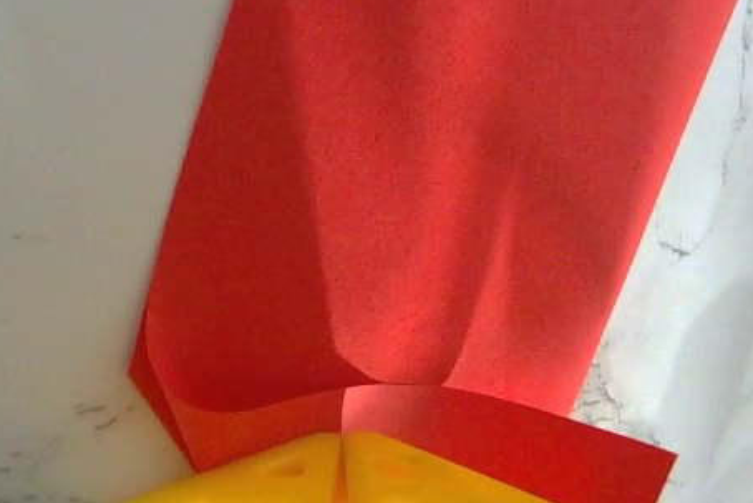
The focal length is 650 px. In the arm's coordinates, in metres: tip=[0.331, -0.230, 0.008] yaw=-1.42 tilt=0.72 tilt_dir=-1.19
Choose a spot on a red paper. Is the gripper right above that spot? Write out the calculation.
Red paper: at (461, 65)
Going straight down, the gripper lands at: (339, 465)
Error right in the image ≈ 0.019 m
Error up in the image ≈ 0.056 m
Image right, in the arm's axes = (cos(yaw), sin(yaw)) = (cos(-1.42), sin(-1.42)) = (0.150, -0.989)
Image up, in the arm's axes = (-sin(yaw), cos(yaw)) = (0.989, 0.150)
Move = error right × image right + error up × image up = 0.019 × (0.150, -0.989) + 0.056 × (0.989, 0.150) = (0.058, -0.010) m
New position = tip + move = (0.331, -0.230) + (0.058, -0.010) = (0.389, -0.240) m
Length of the move = √(0.058² + (-0.010)²) = 0.059 m
Lined up (within 0.02 m)? 0.059 ≥ 0.02, so no
